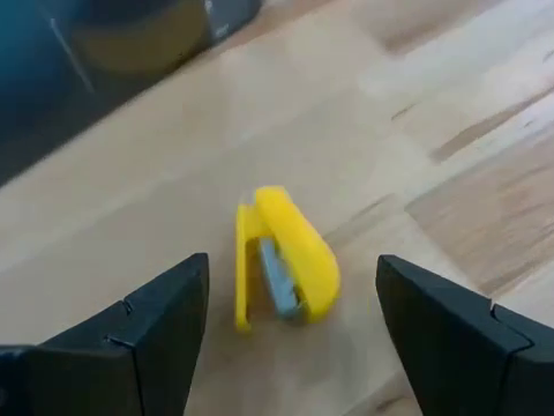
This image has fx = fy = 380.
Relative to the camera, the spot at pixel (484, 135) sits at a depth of 13.9 cm.
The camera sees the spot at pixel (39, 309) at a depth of 11.0 cm.
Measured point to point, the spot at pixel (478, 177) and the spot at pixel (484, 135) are 1.9 cm apart.
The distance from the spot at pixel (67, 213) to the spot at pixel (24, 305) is 3.2 cm.
